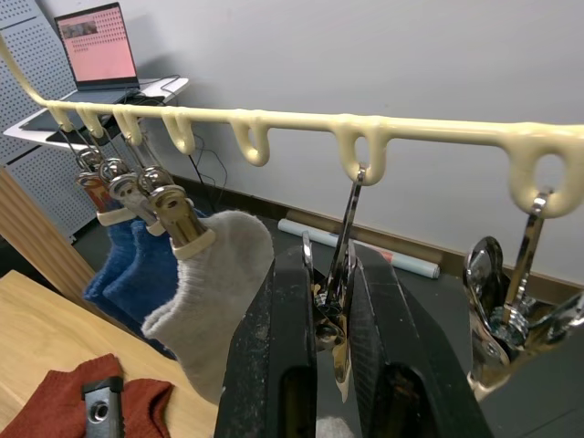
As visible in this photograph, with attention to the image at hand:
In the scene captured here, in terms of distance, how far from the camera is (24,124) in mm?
1107

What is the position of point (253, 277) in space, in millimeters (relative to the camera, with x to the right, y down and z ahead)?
(-18, 28, 161)

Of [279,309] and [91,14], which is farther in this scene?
[91,14]

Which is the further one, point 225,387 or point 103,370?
point 103,370

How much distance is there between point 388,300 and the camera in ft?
0.238

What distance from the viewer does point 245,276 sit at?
0.159m

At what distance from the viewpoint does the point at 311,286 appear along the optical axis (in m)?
0.078

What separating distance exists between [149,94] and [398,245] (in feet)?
2.868

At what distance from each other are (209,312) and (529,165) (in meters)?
0.128

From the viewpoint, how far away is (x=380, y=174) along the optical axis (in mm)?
99

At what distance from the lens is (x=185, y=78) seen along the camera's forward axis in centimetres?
106.6

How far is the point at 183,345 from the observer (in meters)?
0.156

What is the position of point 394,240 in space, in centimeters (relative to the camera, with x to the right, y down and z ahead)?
(31.8, 7.5, 112.5)

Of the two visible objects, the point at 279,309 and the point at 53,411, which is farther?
the point at 53,411

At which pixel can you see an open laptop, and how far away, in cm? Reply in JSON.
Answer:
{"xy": [95, 49], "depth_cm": 111.2}

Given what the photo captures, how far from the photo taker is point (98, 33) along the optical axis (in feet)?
3.537

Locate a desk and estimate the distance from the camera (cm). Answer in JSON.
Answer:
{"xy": [169, 86], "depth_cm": 103.9}

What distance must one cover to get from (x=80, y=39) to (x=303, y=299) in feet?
4.552

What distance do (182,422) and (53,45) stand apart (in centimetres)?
157.1
